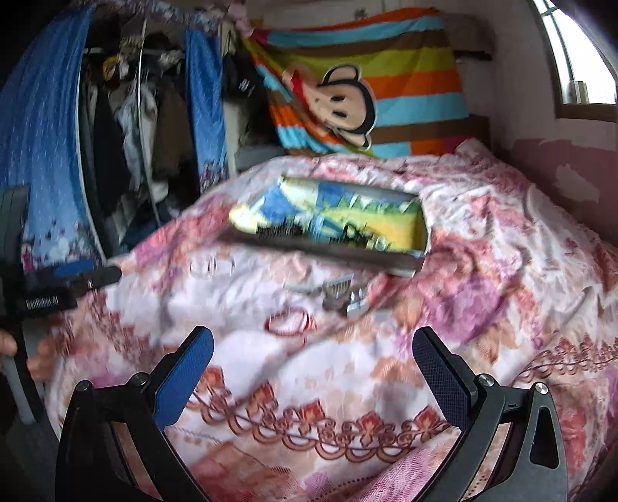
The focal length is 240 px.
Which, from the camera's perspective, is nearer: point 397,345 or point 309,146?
point 397,345

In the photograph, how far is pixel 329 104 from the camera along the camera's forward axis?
1.44 m

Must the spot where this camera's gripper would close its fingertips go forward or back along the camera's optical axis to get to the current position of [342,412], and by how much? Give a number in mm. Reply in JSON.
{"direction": "forward", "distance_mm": 38}

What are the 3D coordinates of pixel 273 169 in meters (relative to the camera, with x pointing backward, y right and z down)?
(-0.758, -0.125, -0.307)

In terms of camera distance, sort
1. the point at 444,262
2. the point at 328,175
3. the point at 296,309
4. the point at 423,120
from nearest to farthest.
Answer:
the point at 296,309
the point at 444,262
the point at 328,175
the point at 423,120

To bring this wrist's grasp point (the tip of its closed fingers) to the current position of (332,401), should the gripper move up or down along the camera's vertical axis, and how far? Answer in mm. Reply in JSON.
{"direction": "down", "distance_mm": 81}

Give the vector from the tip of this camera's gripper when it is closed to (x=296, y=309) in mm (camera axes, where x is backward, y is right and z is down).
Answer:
(-162, -19, 25)

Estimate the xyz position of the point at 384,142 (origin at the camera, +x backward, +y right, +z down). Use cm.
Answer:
(-149.7, 53.3, -84.5)

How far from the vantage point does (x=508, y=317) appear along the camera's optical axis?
0.20 m

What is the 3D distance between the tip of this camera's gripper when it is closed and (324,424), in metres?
0.10

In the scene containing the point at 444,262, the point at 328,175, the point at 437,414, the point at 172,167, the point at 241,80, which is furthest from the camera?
the point at 241,80

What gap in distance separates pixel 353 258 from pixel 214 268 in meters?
0.23

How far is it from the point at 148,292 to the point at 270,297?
0.648ft

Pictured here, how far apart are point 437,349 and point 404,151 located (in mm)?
1745

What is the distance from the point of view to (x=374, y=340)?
0.21 m

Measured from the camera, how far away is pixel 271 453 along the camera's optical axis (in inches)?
5.26

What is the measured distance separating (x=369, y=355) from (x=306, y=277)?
17.4cm

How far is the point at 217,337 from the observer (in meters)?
0.22

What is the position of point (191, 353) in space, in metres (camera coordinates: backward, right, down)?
(-0.086, -0.050, 0.039)

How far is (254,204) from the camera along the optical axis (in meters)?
0.50

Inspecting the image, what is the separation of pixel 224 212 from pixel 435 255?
1.542ft

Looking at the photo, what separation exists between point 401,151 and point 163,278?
167.7 centimetres

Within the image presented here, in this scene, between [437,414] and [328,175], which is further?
[328,175]

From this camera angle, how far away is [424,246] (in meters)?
0.36

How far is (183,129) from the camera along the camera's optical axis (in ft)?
3.19

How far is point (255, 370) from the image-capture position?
0.642ft

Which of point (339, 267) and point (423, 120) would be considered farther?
point (423, 120)
